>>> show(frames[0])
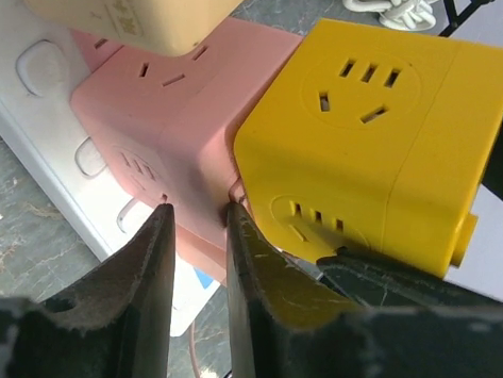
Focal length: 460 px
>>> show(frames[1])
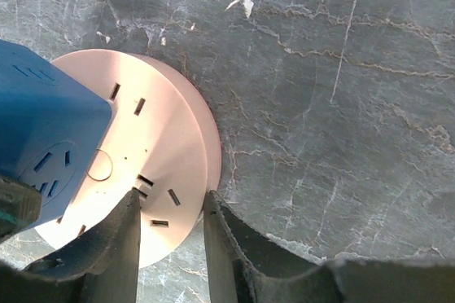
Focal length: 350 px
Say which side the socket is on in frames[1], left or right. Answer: left
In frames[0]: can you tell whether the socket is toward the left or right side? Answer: right
